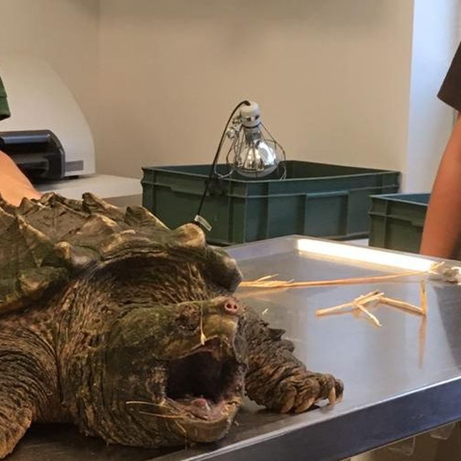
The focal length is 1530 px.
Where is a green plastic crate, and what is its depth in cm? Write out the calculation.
Location: (268, 200)
Opposite edges: (143, 200), (397, 189)
Apparent size = sqrt((397 - 143)^2 + (200 - 189)^2) = 254 px
True size ≈ 56.0 cm
Distance from the camera = focal length * true size / apparent size = 1530 * 56.0 / 254 = 337.3 cm
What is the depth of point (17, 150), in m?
3.575
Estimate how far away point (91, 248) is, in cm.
174.0
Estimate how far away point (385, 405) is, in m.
1.749
